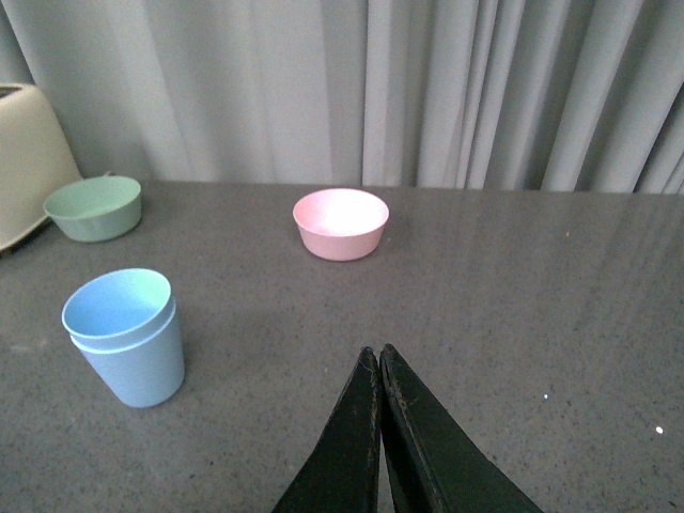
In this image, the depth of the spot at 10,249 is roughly 21.5 in.
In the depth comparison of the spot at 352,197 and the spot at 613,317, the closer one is the spot at 613,317.
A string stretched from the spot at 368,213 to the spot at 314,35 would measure 9.7 in.
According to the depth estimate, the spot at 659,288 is 19.3 in from the camera.
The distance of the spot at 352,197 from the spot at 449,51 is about 9.0 in.
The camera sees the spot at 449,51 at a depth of 22.0 in.
